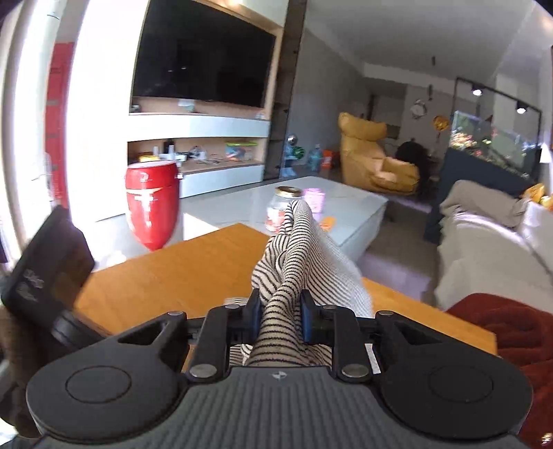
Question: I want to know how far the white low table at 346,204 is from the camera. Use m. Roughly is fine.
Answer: approx. 1.3 m

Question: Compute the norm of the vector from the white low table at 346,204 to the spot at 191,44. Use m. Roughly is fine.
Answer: approx. 1.9 m

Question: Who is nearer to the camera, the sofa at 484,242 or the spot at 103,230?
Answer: the sofa at 484,242

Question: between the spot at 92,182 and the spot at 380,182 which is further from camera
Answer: the spot at 380,182

